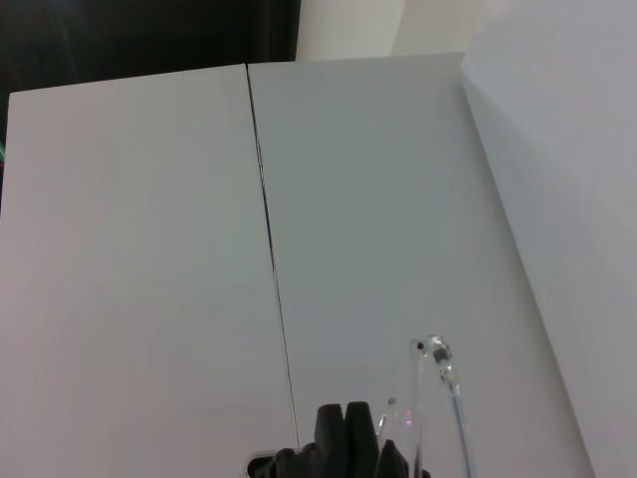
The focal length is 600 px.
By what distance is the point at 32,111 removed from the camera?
91.9 cm

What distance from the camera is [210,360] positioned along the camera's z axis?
795 mm

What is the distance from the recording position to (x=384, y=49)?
59.55 inches

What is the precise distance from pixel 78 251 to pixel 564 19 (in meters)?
0.68

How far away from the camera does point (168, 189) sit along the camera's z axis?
872mm

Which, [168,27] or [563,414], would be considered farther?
[168,27]

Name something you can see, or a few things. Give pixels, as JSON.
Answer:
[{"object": "clear glasses", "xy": [442, 373]}]

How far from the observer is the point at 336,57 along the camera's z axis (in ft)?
6.39

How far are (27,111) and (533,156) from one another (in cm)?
73.8

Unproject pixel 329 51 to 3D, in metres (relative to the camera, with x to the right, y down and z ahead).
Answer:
(0.016, -0.634, 2.021)

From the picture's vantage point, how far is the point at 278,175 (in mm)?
888

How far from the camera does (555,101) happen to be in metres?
0.72

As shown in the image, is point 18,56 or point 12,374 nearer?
point 12,374

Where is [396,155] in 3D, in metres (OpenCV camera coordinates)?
(0.109, -0.130, 0.916)

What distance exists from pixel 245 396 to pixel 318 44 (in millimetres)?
1670

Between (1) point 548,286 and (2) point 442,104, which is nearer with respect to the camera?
(1) point 548,286

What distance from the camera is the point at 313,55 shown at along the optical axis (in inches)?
89.40

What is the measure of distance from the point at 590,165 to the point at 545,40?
0.551 feet
